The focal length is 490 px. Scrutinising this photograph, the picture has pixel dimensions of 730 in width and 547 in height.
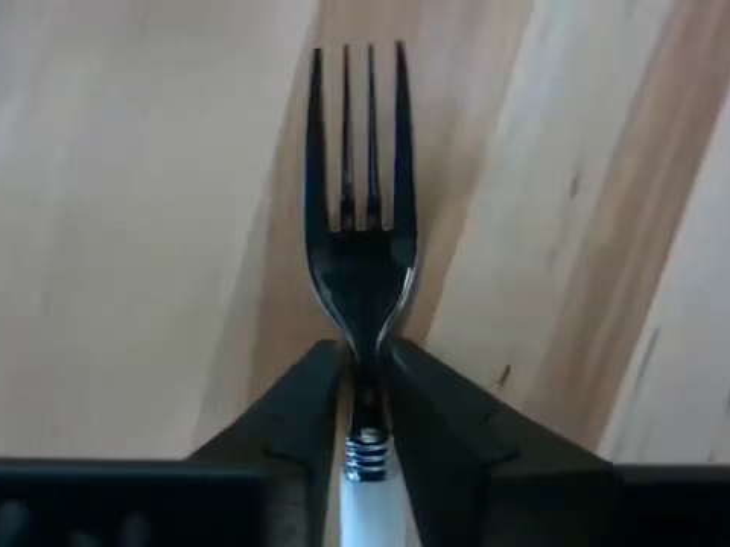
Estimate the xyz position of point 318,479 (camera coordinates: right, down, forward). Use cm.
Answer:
(-0.6, 2.6, 6.1)

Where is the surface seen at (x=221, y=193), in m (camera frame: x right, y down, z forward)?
(-0.029, -0.016, 0.097)

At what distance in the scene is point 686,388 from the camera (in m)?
0.105

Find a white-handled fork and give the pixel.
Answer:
[359,259]

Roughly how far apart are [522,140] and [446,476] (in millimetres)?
64

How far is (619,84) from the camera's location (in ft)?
0.322

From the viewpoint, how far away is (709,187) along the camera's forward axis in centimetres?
10.1

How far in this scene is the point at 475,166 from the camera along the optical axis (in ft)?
0.323

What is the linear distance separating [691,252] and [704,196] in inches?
0.44

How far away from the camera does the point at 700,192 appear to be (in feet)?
0.331

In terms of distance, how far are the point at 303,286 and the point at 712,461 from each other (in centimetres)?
9.2

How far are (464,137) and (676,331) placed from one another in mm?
58

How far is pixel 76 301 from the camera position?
0.098 meters

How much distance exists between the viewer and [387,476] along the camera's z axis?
98 millimetres

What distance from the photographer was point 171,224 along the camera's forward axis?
97 mm
